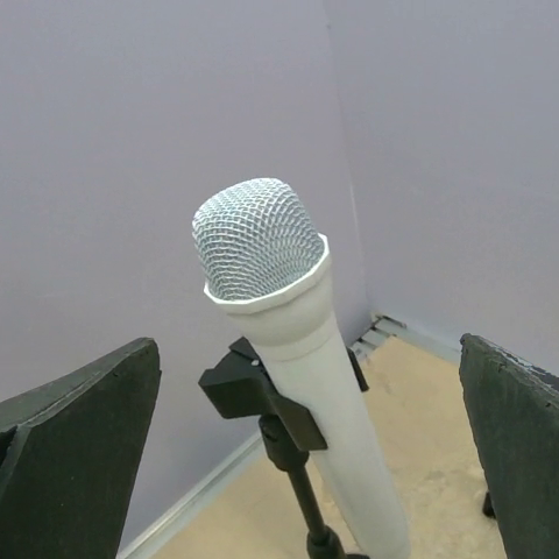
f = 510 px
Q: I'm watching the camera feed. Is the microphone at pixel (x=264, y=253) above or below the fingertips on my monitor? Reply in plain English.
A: The microphone at pixel (x=264, y=253) appears above the fingertips in the photo.
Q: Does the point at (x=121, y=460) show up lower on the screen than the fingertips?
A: Yes.
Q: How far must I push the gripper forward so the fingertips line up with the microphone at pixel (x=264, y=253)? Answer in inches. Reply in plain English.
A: Along the tool axis, the microphone at pixel (x=264, y=253) sits beyond the tool tip by 1.7 inches.
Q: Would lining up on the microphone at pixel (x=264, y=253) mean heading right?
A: no
